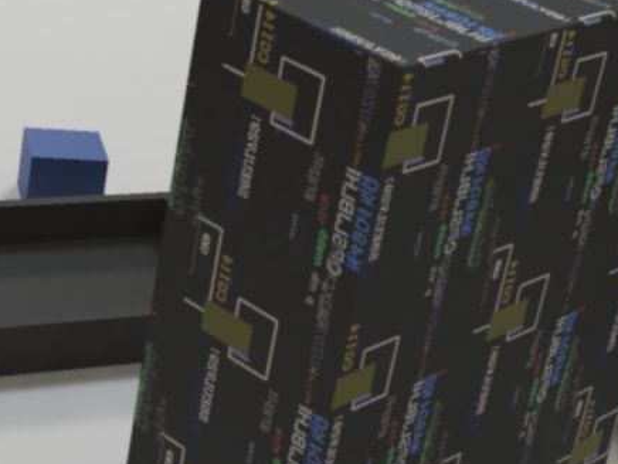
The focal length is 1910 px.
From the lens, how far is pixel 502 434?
54.8 cm

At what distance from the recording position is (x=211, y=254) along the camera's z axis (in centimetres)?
48.6

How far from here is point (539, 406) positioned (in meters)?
0.558

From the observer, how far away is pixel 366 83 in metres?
0.439

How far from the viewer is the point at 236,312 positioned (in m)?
0.485

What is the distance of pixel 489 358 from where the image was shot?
52.2 cm
